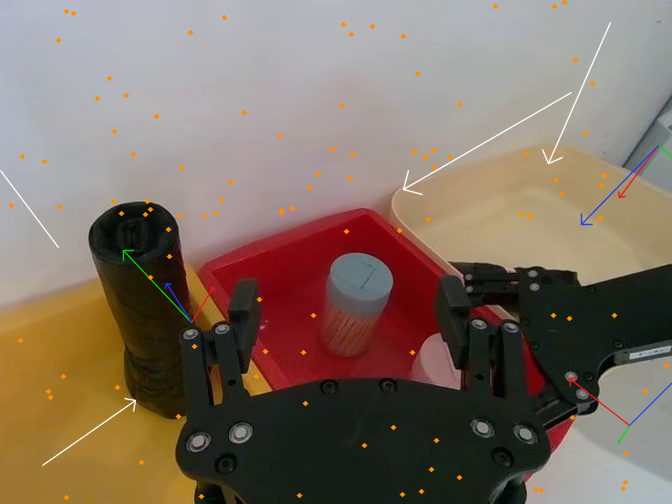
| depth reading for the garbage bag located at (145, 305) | 21 cm |
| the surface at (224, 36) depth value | 24 cm |
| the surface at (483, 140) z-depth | 50 cm |
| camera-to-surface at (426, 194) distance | 48 cm |
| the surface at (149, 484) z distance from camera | 26 cm |
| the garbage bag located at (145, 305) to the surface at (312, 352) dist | 18 cm |
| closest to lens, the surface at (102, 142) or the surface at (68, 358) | the surface at (102, 142) |
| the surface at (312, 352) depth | 36 cm |
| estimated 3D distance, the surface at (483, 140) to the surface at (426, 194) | 10 cm |
